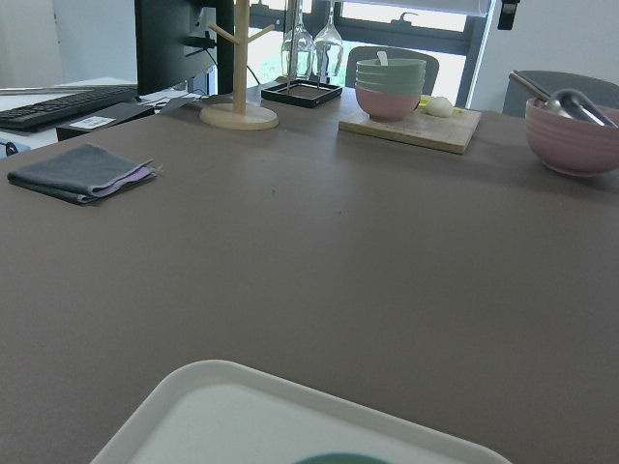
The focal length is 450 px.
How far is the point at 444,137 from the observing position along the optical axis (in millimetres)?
820

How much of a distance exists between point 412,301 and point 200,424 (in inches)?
8.20

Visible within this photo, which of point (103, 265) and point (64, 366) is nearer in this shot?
point (64, 366)

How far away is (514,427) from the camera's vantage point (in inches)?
11.07

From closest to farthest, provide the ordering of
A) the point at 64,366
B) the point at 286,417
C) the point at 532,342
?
the point at 286,417 < the point at 64,366 < the point at 532,342

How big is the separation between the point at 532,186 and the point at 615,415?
0.452 m

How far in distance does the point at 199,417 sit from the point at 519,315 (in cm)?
27.6

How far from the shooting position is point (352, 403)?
27.1 centimetres

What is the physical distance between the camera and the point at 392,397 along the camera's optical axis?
0.294 metres

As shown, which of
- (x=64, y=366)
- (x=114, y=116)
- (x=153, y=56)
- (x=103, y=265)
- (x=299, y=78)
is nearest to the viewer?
(x=64, y=366)

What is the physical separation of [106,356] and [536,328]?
0.332 metres

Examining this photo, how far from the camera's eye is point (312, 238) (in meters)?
0.474

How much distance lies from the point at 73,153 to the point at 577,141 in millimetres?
724

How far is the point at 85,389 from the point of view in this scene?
277 millimetres

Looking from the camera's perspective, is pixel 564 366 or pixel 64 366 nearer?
pixel 64 366

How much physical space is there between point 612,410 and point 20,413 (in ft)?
1.224

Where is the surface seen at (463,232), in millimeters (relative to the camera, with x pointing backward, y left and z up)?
(-519, -177, 3)

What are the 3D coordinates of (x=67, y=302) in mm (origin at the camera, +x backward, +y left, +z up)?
(-347, 188, -52)

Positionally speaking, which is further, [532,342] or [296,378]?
[532,342]

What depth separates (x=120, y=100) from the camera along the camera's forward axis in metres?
1.223

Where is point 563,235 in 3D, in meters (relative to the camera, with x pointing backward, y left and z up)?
(-0.540, -0.304, -0.001)

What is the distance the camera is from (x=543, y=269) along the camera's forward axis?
0.461 meters

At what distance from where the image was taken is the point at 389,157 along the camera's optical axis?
745 mm
